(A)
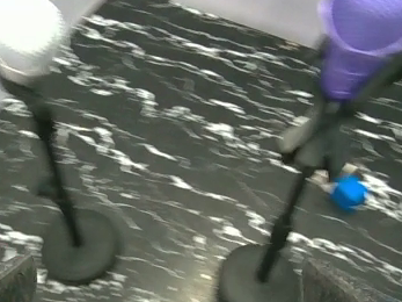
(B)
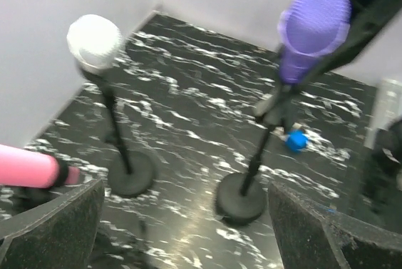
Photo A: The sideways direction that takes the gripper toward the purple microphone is right.
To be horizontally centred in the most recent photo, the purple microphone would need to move left.
